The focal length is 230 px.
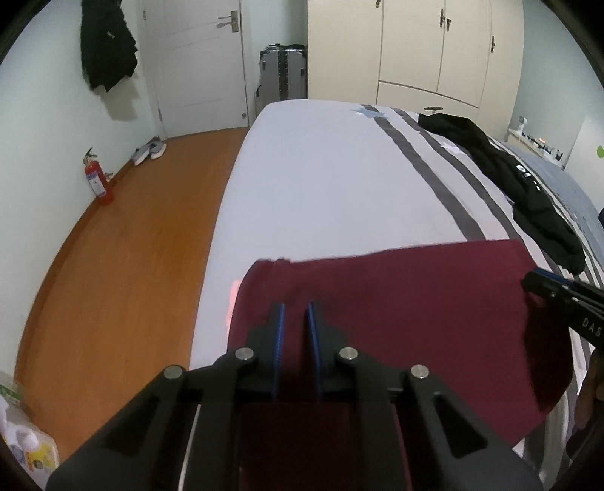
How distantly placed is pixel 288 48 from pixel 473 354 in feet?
5.024

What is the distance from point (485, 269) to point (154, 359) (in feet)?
2.664

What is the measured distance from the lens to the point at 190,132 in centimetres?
169.2

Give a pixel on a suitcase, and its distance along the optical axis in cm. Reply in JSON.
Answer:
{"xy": [282, 76], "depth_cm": 107.3}

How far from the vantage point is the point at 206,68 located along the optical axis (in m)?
1.284

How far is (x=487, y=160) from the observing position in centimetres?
35.2

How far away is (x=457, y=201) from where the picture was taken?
0.288m

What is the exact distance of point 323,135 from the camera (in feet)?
1.369

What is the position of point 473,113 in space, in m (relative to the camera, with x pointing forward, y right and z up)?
(1.026, 1.193, 0.893)

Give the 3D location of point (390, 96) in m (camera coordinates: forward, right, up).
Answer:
(1.046, 0.537, 0.858)

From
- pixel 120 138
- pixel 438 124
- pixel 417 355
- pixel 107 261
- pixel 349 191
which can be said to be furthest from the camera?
pixel 120 138

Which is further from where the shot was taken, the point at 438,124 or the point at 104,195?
the point at 104,195

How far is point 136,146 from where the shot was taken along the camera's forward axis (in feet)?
4.614

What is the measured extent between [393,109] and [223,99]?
1.454 meters

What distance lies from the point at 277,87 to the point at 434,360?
1.439 m

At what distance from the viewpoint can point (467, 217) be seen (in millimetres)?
265

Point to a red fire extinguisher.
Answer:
(97, 181)

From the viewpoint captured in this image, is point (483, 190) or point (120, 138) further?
point (120, 138)

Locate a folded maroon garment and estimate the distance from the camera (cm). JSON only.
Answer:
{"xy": [396, 302], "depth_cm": 12.9}

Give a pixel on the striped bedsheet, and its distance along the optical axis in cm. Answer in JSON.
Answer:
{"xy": [321, 181], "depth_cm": 30.6}

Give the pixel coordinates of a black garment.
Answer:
[521,181]

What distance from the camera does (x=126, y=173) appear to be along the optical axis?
1331 millimetres
